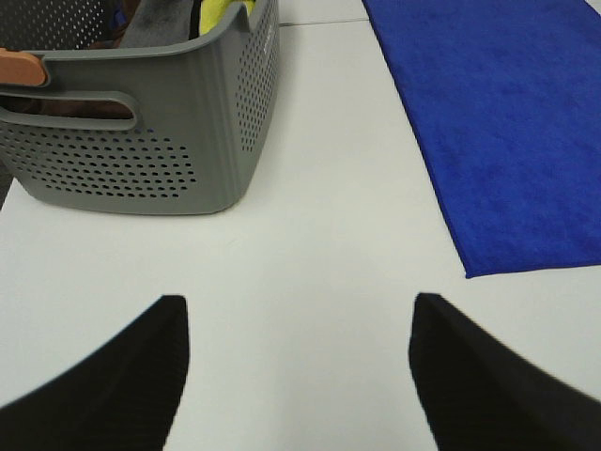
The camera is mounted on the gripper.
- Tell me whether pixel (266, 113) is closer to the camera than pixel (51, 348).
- No
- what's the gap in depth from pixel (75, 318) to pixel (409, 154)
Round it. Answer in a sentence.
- The front-to-back separation from pixel (75, 318) back to pixel (409, 154) is 0.11 meters.
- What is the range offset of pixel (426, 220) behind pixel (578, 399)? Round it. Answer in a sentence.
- The front-to-back separation from pixel (578, 399) back to pixel (426, 220) is 0.38 meters.
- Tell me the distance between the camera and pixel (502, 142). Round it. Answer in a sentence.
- The photo places pixel (502, 142) at a depth of 0.52 meters.
